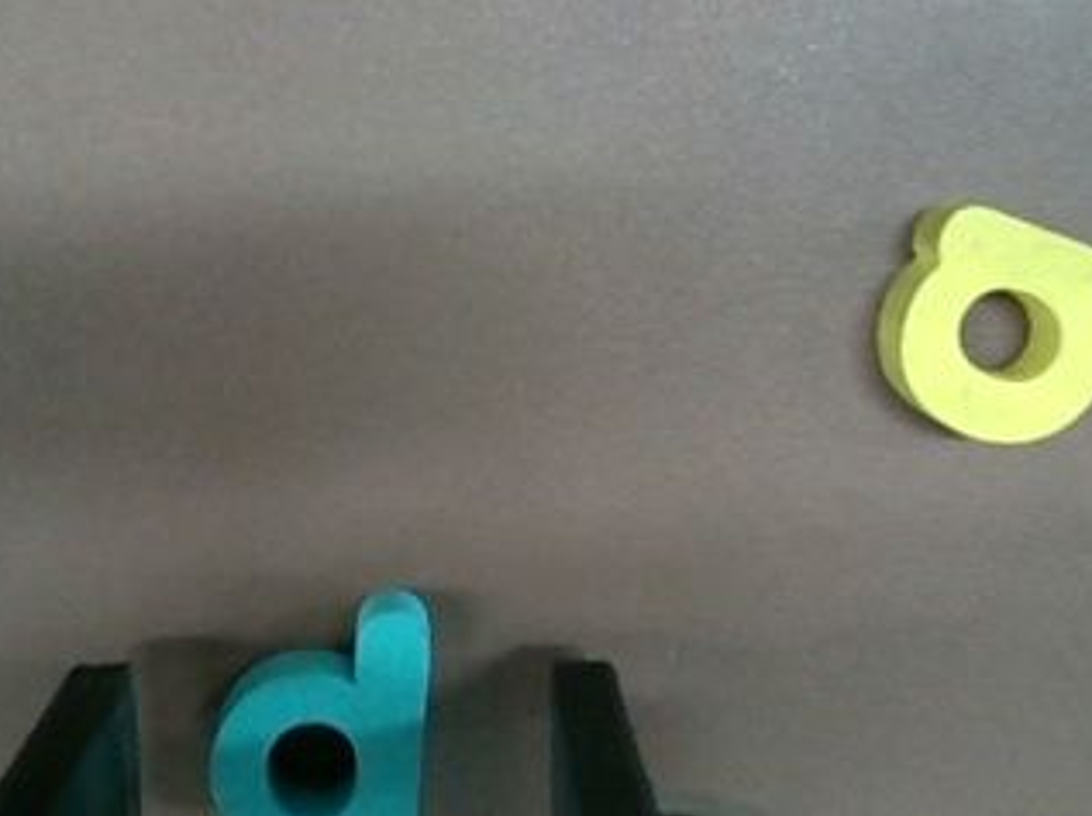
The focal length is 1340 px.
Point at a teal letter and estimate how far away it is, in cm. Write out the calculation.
Position in the image: (322, 735)
Opposite edges: (221, 720), (420, 735)
Span in the image = √((420 - 221)² + (735 - 720)²) = 200 px
Physical span ≈ 2.3 cm
Distance = focal length · physical span / span in the image = 1340 · 2.3 / 200 = 15.4 cm
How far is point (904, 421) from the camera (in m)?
0.157
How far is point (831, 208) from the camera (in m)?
0.154
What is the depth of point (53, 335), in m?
0.153
